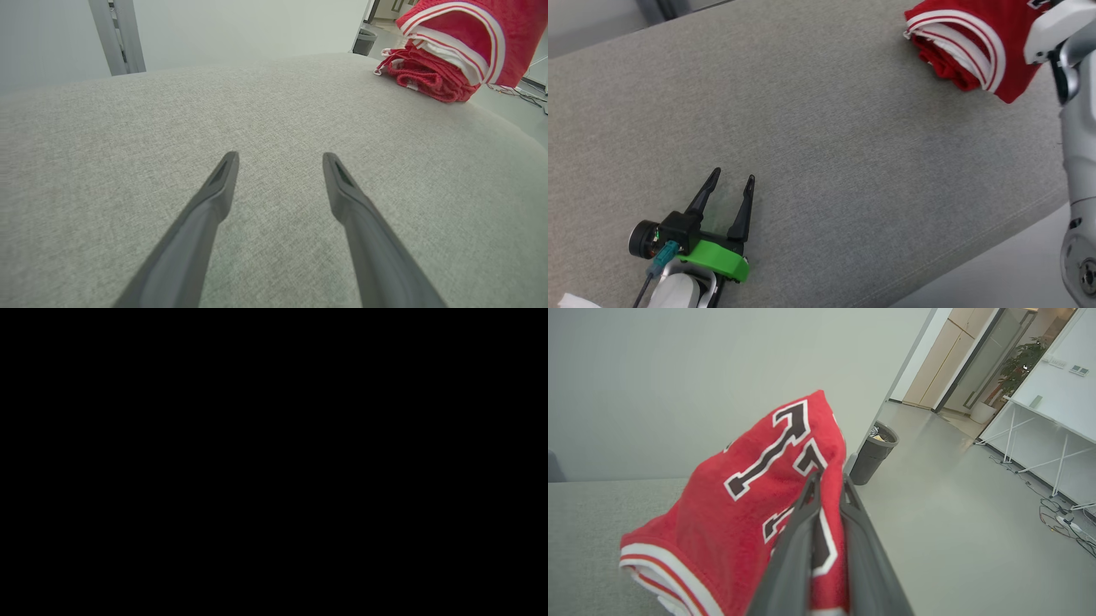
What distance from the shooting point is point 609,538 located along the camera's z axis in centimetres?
25.2

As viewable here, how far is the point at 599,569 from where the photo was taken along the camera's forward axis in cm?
22.2

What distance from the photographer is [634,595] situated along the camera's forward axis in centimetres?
21.7

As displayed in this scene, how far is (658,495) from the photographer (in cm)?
33.4

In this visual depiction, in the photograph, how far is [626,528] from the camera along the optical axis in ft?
0.886

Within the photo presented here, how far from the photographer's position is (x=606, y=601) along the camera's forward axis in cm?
20.3

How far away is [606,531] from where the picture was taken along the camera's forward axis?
0.843ft

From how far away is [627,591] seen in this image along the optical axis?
21.7 cm

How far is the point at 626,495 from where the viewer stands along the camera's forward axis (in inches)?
12.39

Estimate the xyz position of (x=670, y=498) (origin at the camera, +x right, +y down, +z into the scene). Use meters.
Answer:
(-0.244, 0.061, 0.334)
